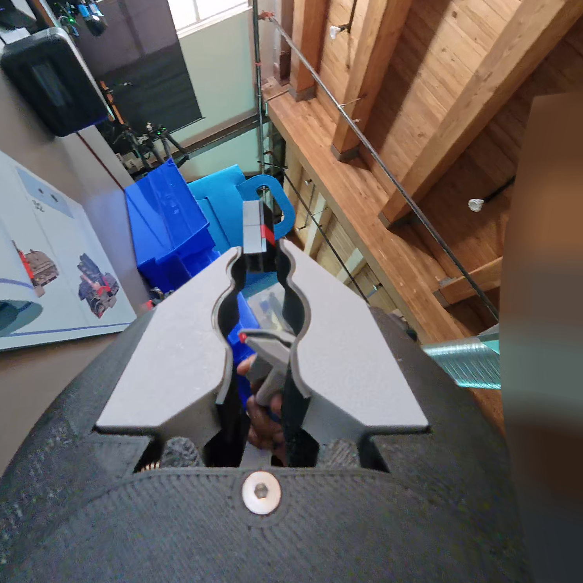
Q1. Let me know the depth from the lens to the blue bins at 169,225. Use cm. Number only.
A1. 39.4

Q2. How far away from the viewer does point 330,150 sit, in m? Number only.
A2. 4.566

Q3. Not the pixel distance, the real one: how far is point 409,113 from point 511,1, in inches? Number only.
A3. 48.5

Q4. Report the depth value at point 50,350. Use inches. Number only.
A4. 5.3

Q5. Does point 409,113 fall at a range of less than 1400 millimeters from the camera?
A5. nope

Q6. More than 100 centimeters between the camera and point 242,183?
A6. nope

